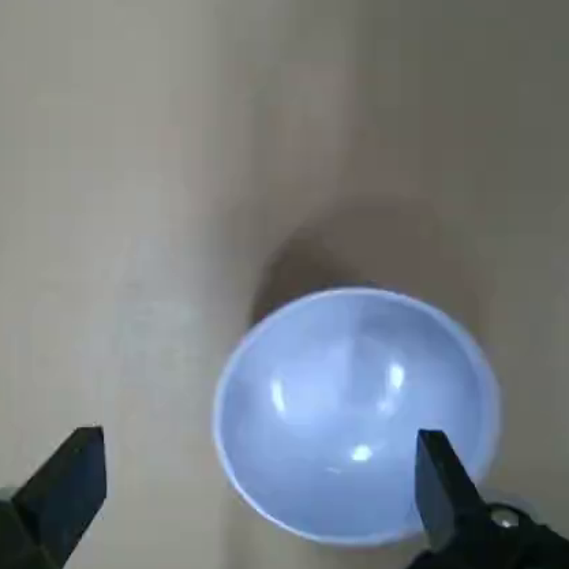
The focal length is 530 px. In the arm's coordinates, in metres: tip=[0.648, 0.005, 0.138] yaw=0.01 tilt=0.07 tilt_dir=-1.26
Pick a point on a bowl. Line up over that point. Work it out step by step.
Bowl: at (330, 388)
Going straight down, the gripper lands at: (273, 328)
Gap right in the image: about 0.031 m
Gap up in the image: about -0.042 m
Image right, in the arm's axes = (cos(yaw), sin(yaw)) = (cos(0.01), sin(0.01)) = (1.000, 0.010)
Image up, in the arm's axes = (-sin(yaw), cos(yaw)) = (-0.010, 1.000)
Move = gap right * image right + gap up * image up = 0.031 * (1.000, 0.010) + (-0.042) * (-0.010, 1.000) = (0.031, -0.042) m
New position = tip + move = (0.648, 0.005) + (0.031, -0.042) = (0.679, -0.037) m
Length of the move = sqrt(0.031^2 + (-0.042)^2) = 0.052 m
Lined up before moving (within 0.02 m)? 0.052 >= 0.02, so no
